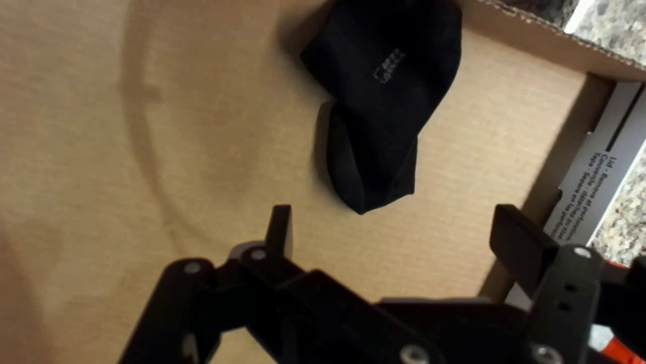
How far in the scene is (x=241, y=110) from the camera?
0.716 feet

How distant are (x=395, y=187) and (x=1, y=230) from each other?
9.44 inches

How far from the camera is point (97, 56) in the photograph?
0.198m

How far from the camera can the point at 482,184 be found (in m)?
0.260

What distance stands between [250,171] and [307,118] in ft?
0.159

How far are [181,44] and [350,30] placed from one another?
91mm

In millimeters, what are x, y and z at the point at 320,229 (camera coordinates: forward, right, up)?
(253, -3, -32)

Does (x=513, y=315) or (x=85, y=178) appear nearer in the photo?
(x=513, y=315)

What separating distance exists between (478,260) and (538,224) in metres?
0.053

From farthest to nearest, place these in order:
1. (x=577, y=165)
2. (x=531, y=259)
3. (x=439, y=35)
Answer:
(x=577, y=165), (x=439, y=35), (x=531, y=259)

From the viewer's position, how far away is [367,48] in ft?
0.659

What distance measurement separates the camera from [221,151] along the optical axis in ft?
0.738

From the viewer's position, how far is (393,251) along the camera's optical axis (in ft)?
0.882

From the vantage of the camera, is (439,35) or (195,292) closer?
(195,292)

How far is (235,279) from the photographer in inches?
4.42

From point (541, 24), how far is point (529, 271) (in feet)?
0.439

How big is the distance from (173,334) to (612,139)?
0.283 metres

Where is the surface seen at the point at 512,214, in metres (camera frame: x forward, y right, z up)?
(0.146, 0.073, -0.012)

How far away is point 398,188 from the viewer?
23.6 cm

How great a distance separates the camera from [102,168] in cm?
21.8

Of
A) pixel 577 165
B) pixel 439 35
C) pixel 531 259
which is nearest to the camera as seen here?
pixel 531 259

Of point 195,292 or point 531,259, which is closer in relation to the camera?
point 195,292

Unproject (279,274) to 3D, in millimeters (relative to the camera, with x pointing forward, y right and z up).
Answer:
(106, -13, -26)
